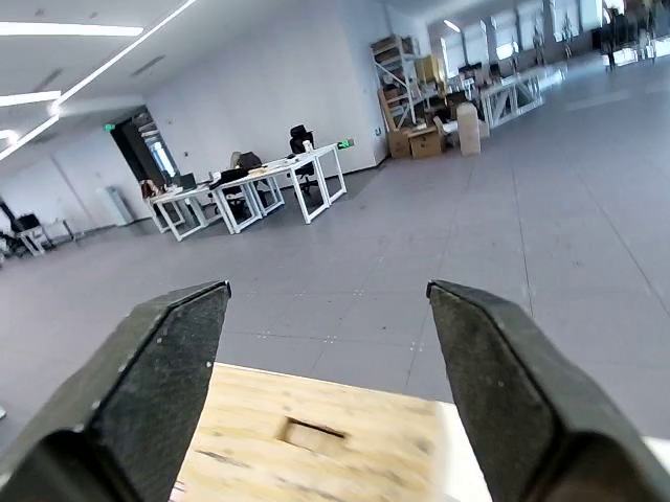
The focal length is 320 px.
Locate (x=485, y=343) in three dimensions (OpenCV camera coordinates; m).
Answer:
(0.033, 0.016, 0.068)

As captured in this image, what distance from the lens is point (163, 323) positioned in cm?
6.8

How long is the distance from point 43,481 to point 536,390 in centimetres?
7.8

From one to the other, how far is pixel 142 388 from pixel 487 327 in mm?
70

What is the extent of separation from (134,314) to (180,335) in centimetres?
1.1

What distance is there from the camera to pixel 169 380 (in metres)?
0.068

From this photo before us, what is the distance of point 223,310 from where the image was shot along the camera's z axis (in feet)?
0.329

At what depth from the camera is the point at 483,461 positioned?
7.0 cm

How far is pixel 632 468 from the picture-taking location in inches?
1.63

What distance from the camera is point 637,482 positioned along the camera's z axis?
41 mm

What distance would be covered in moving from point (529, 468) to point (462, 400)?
24mm

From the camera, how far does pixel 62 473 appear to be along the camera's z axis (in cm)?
4.8

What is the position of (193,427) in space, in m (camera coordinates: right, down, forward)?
(-0.034, 0.038, 0.078)

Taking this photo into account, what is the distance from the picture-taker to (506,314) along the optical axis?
2.67 inches

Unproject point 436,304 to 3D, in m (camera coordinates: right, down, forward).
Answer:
(0.032, 0.010, 0.097)

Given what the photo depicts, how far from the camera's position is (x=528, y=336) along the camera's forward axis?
62 mm

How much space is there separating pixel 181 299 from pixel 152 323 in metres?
0.011

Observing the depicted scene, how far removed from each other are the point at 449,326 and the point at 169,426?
7.1 centimetres
